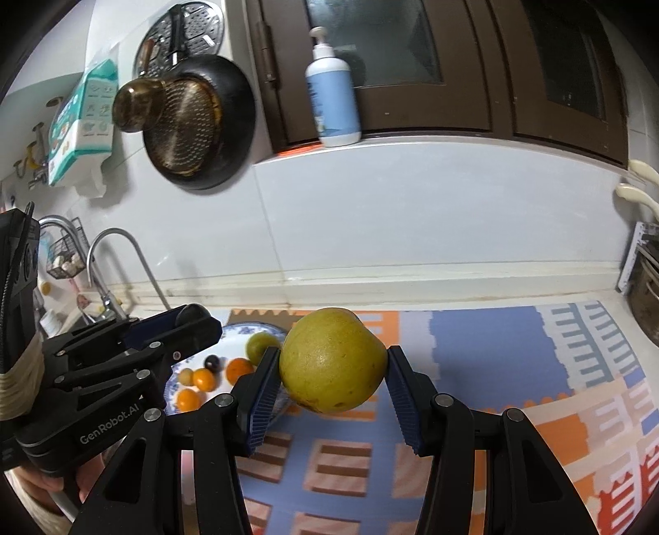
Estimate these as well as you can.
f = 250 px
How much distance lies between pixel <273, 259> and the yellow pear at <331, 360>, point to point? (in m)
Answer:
They're about 0.347 m apart.
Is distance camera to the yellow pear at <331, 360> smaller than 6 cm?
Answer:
No.
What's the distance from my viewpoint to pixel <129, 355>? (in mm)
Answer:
The camera is 93 mm from pixel <129, 355>.
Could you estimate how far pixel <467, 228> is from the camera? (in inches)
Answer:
That's 13.0 in.
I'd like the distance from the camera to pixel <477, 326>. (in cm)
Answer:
That's 32.7 cm.
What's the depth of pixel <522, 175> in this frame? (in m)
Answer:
Maybe 0.264 m.
